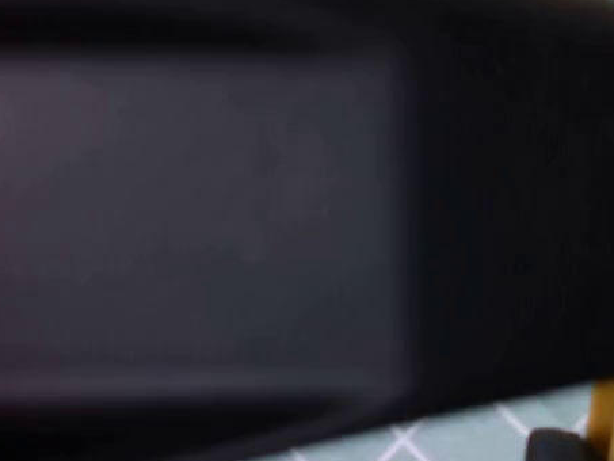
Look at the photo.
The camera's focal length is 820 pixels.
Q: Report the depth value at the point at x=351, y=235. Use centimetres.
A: 4.0 centimetres, roughly.
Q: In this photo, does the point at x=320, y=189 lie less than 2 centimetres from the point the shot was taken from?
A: No.
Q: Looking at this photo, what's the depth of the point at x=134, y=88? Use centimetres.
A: Close to 3.7 centimetres.
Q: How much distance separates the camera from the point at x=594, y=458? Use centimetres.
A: It's 10.1 centimetres away.
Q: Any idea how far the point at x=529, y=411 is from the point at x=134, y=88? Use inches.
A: Looks like 13.2 inches.
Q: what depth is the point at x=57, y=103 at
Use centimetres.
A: It's 3.7 centimetres away.
